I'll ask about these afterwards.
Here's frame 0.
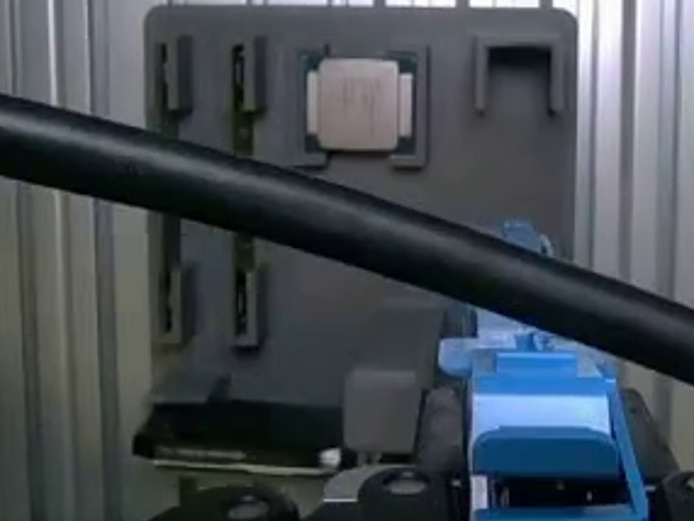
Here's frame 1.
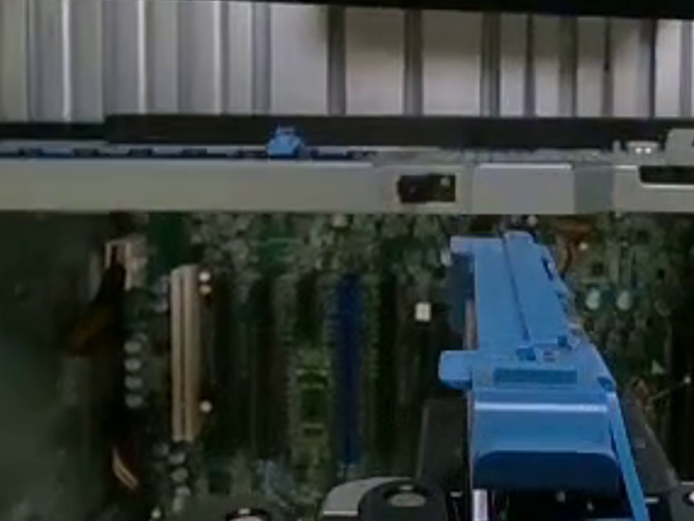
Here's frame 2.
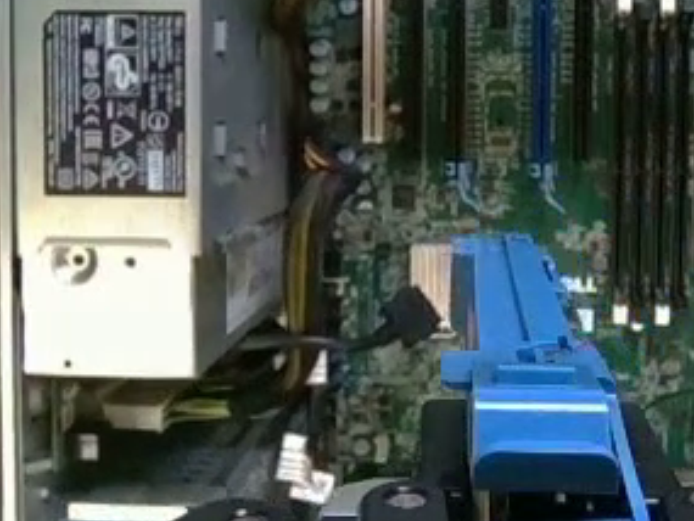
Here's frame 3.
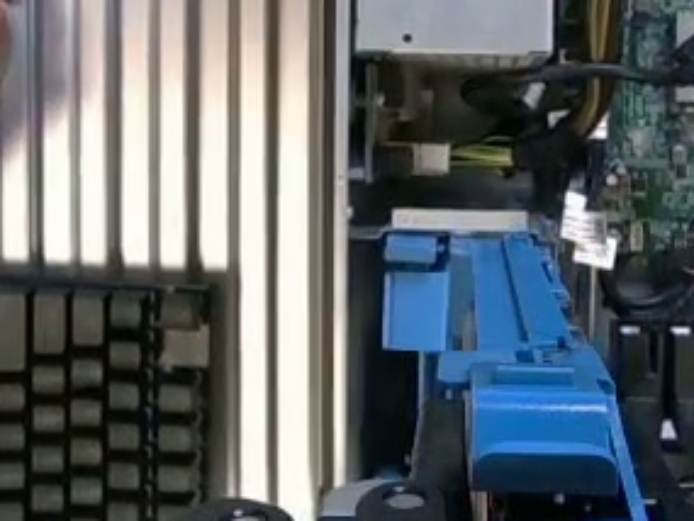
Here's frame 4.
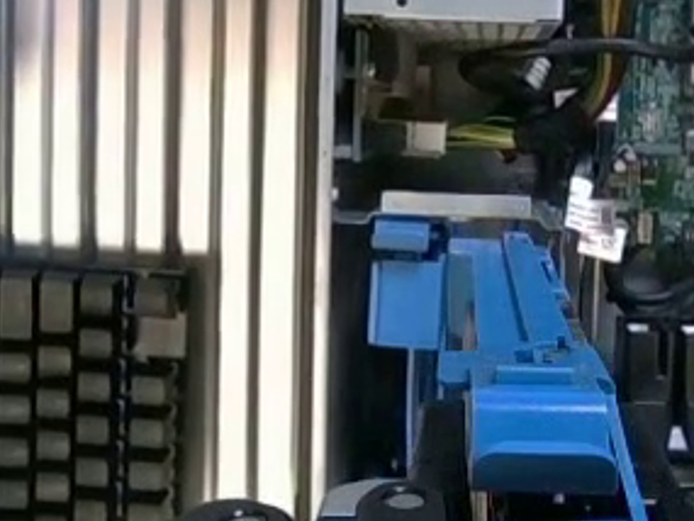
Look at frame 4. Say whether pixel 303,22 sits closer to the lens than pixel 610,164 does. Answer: no
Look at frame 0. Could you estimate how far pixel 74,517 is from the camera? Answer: 522 mm
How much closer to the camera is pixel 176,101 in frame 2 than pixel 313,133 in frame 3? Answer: 135 mm
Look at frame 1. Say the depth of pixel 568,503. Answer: 118 mm
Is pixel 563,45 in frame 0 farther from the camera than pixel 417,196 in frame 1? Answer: yes
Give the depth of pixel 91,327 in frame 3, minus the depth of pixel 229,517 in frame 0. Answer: 364 mm
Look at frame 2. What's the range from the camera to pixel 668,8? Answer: 429 mm
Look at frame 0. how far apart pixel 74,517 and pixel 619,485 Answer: 452 mm
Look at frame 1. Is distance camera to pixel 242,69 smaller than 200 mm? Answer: no
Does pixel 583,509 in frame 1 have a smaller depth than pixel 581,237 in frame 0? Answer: yes
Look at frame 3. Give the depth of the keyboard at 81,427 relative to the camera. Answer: 483 mm
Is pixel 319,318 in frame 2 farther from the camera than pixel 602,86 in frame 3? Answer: yes
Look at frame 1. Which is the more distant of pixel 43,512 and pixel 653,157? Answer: pixel 43,512
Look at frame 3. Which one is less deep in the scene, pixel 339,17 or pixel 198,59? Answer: pixel 339,17
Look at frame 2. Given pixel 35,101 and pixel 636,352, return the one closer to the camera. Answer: pixel 35,101
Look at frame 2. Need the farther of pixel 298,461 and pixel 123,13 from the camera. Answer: pixel 298,461
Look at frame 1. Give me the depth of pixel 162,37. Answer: 500 mm
